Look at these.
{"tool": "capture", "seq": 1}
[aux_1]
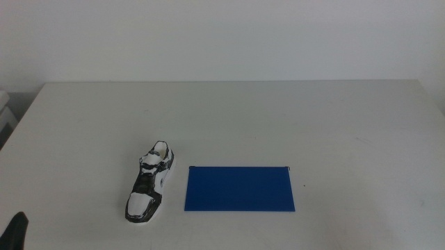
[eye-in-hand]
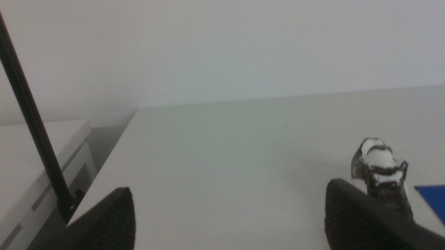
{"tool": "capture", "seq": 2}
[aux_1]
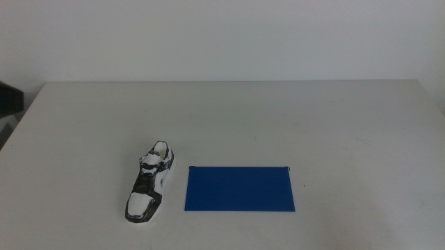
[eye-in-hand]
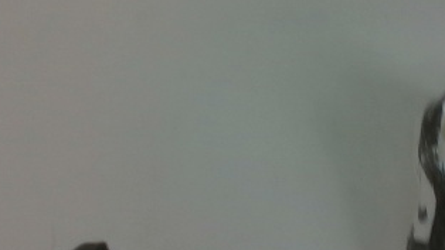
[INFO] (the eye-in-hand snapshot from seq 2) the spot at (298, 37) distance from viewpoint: 50.5 centimeters
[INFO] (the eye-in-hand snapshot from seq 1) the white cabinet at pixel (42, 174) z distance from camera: 47.9 centimeters
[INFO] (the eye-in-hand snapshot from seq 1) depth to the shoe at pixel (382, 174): 29.6 centimeters
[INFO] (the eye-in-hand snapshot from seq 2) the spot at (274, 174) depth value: 45.1 centimeters
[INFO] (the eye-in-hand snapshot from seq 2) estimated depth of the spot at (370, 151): 45.2 centimeters
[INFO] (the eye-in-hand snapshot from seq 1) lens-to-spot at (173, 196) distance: 40.9 centimeters
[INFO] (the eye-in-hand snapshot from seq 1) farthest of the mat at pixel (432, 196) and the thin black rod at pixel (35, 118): the thin black rod
